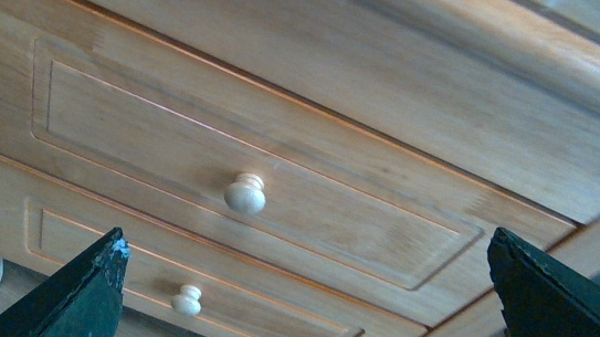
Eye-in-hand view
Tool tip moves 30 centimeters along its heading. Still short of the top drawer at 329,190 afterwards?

no

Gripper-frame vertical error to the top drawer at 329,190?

9.4 centimeters down

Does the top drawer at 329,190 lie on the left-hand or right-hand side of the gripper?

right

